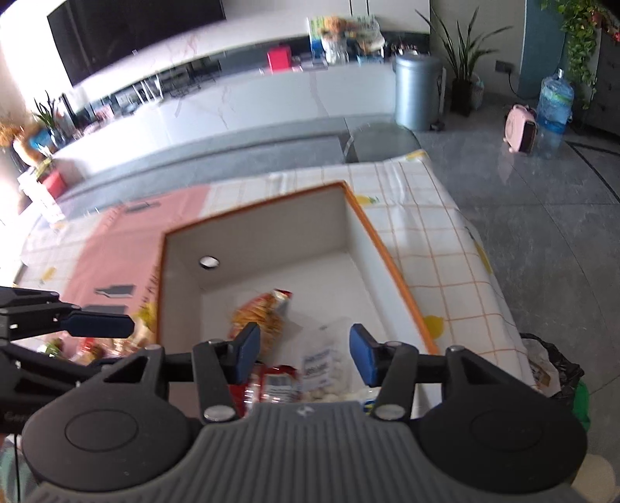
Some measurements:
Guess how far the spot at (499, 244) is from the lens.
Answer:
0.84 m
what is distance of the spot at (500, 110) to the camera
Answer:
1.48 m
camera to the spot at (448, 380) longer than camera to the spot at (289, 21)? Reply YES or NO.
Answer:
NO
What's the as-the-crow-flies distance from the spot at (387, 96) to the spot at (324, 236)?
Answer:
1.44 m
